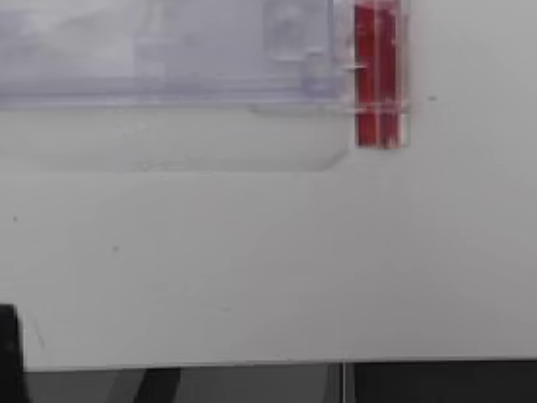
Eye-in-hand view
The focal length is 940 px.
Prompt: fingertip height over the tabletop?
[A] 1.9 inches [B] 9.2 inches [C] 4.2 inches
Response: C

